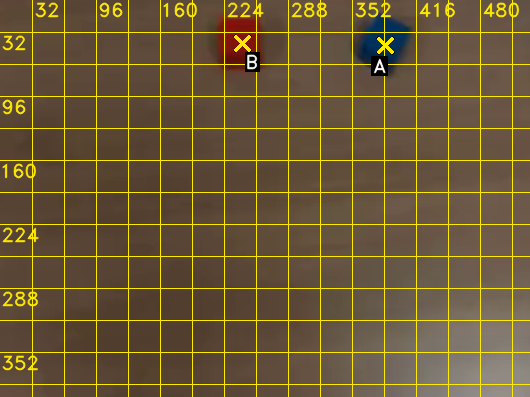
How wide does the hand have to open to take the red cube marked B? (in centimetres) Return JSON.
{"answer_cm": 2.8}
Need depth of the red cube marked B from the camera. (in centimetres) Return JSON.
{"answer_cm": 52.5}
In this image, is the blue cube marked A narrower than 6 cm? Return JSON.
{"answer": true}
